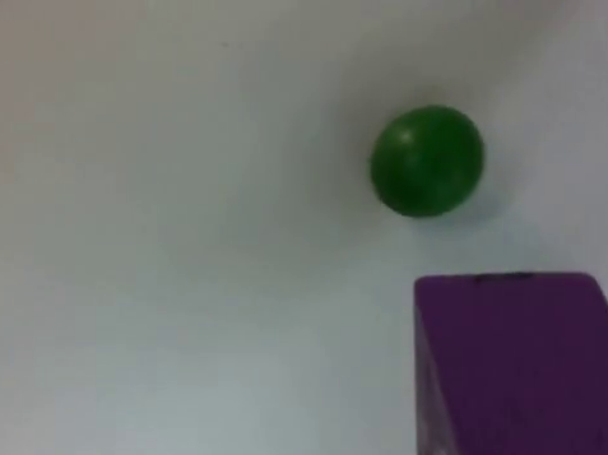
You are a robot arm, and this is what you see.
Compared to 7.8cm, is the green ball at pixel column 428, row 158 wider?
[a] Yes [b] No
[b] No
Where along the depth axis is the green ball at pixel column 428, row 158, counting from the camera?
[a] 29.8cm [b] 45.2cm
[a] 29.8cm
